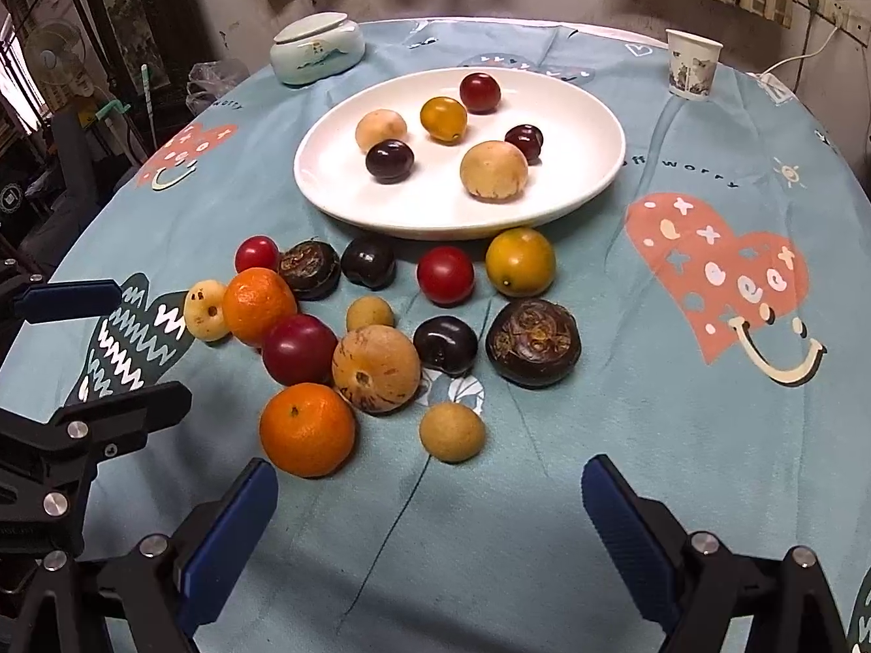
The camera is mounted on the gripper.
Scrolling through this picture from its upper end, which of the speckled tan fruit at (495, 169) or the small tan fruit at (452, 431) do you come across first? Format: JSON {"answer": "the speckled tan fruit"}
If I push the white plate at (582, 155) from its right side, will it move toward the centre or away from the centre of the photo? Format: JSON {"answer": "toward the centre"}
